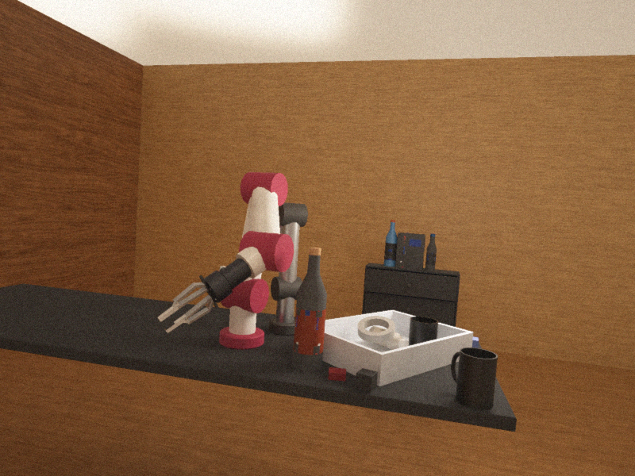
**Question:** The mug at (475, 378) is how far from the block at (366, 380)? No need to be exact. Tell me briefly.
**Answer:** Looks like 230 mm.

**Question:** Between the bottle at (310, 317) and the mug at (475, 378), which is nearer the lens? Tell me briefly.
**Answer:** The mug is closest.

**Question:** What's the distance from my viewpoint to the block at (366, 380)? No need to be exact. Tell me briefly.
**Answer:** That's 983 mm.

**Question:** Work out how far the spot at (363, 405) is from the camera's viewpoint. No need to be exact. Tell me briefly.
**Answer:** Approximately 973 mm.

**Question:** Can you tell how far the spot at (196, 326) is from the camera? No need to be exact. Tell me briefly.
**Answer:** I'd estimate 1414 mm.

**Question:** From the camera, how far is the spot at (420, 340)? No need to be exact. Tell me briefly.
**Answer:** About 1267 mm.

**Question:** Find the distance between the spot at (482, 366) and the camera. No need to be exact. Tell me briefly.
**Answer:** It's about 927 mm away.

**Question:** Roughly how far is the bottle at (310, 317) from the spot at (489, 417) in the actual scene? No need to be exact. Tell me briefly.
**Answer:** Straight line: 445 mm.

